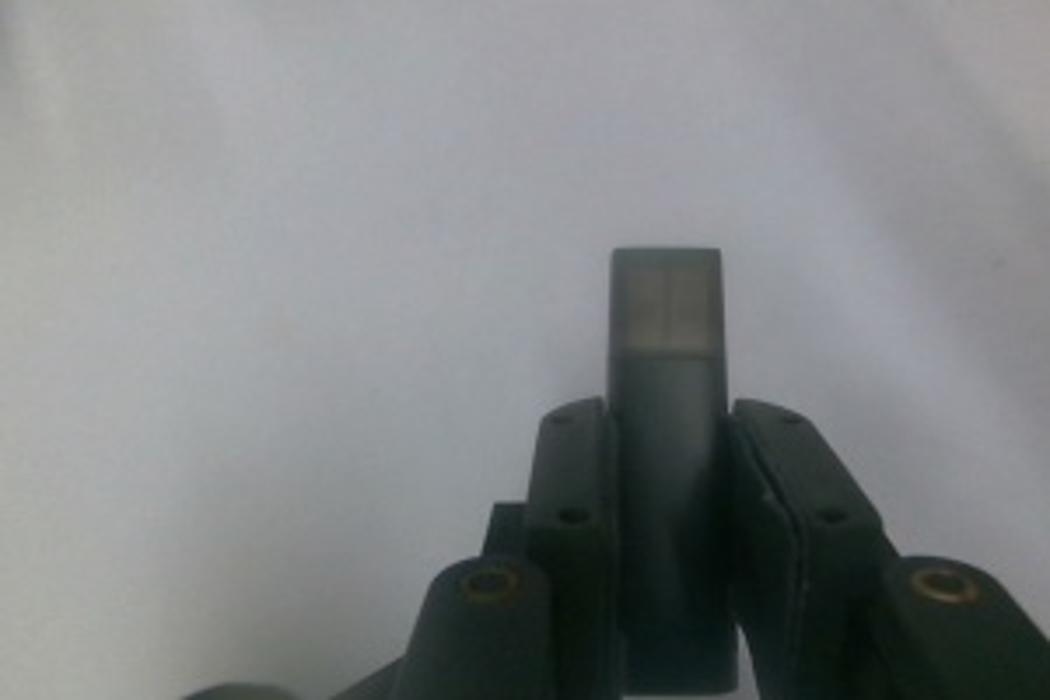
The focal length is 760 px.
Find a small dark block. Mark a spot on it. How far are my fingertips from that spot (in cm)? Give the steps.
Where the fingertips would meet: pixel (661, 460), depth ~ 11.2 cm
Small dark block: pixel (666, 470), depth ~ 10.1 cm
Forward = object depth - fingertip depth = 10.1 - 11.2 = -1.1 cm
Right of the fingertips ~ 0.0 cm
Down from the fingertips ~ 0.1 cm
Straight-line distance = sqrt(forward**2 + right**2 + down**2) = sqrt((-1.1)**2 + 0.0**2 + 0.1**2) = 1.1 cm
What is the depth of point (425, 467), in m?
0.159
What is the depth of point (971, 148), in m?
0.168
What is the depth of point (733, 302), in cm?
16.2
